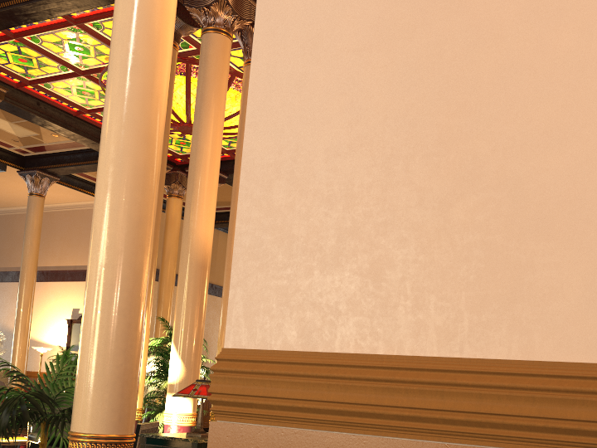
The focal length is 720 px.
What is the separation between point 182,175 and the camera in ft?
54.7

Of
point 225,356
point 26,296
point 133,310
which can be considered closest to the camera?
point 225,356

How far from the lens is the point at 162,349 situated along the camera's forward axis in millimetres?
9145

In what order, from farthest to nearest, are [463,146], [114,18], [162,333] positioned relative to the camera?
[162,333] > [114,18] > [463,146]

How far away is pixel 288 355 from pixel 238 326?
0.64ft

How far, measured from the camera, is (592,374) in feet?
4.78

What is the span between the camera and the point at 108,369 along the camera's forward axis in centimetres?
414

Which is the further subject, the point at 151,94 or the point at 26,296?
the point at 26,296

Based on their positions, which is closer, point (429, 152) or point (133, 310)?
point (429, 152)

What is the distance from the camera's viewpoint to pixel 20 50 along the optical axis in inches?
488

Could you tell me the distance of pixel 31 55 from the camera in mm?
12517

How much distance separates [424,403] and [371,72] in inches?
34.4

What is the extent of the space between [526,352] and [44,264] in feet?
74.2

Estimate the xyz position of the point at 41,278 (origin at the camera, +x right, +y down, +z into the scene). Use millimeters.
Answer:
(-7579, 1700, 22576)

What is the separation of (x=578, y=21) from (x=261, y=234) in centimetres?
94

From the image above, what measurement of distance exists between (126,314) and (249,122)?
7.85ft

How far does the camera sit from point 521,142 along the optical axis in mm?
1698

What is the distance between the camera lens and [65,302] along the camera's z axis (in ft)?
71.7

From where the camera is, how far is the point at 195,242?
8.57 m

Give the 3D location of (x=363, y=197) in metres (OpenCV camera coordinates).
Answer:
(0.17, -0.07, 1.89)

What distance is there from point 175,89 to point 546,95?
1092 cm

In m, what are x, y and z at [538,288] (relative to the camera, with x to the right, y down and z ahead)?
(0.54, 0.14, 1.59)

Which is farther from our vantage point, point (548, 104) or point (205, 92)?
point (205, 92)
